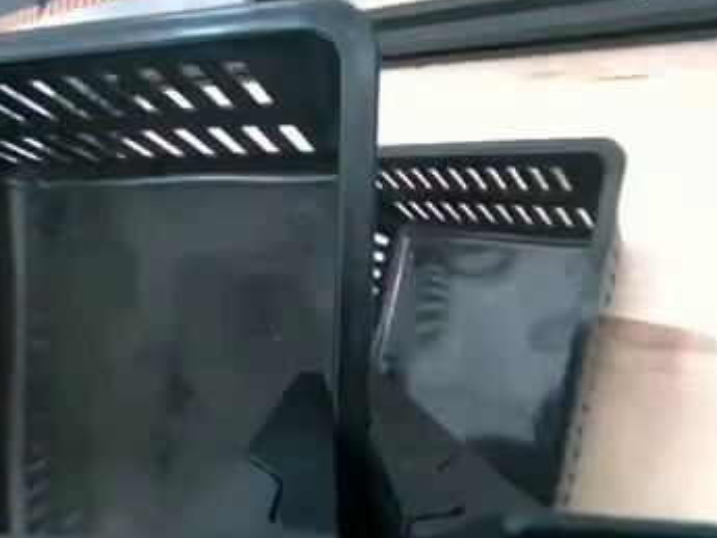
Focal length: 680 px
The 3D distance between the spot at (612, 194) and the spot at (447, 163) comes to 1.9 inches.
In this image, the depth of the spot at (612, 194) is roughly 8.2 inches.
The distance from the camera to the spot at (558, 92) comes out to 10.7 inches.
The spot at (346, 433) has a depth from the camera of 3.3 inches.
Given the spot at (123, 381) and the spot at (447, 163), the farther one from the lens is the spot at (447, 163).
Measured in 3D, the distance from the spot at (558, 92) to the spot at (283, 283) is 6.9 inches.
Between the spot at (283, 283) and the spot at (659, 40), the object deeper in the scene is the spot at (659, 40).
